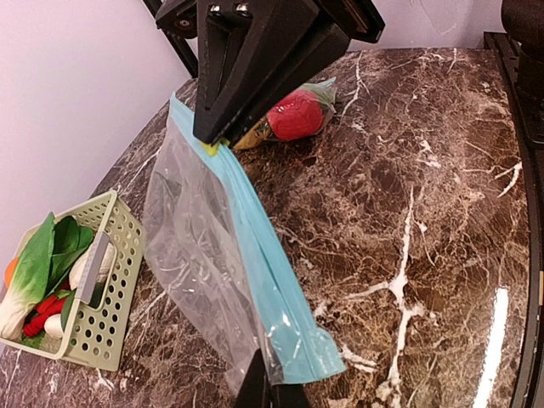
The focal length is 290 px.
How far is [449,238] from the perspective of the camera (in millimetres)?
212

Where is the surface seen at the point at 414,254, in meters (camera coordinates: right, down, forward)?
(0.125, 0.041, 0.219)

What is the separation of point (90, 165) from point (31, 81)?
23.4 cm

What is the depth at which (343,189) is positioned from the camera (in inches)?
11.45

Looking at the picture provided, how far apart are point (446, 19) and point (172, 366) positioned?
669mm

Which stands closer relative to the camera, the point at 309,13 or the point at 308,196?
the point at 309,13

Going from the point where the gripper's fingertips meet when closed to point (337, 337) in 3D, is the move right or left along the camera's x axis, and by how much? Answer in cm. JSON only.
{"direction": "right", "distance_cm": 5.5}

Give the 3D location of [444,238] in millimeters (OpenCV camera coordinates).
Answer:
(153, 28, 215)

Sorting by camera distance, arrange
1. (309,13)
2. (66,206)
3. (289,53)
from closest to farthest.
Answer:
(309,13), (289,53), (66,206)

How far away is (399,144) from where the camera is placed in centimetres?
29.5

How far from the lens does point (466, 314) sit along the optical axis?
6.73 inches

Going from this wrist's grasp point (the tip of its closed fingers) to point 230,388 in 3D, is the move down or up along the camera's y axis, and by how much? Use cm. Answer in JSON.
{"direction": "down", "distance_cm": 10.0}

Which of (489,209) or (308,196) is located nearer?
(489,209)

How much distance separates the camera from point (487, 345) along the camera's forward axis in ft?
0.49

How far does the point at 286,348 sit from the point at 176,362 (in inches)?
8.58

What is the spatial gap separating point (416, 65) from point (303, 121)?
22.5 cm

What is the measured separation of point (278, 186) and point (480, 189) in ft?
0.71

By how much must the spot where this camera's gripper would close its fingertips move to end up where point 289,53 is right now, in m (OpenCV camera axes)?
(0.008, -0.120, 0.023)

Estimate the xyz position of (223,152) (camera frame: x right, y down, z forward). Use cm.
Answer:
(-1.8, -2.3, 12.8)

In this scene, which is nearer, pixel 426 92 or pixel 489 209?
pixel 489 209

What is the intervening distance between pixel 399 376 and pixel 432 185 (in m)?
0.17

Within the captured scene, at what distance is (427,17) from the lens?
40.3 centimetres

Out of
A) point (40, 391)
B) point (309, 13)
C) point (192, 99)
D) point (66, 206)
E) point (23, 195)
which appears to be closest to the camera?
point (309, 13)

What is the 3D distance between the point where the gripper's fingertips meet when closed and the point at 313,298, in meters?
0.15

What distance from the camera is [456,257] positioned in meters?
0.20

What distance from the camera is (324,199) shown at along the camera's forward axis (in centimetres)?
29.4

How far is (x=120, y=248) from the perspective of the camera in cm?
31.4
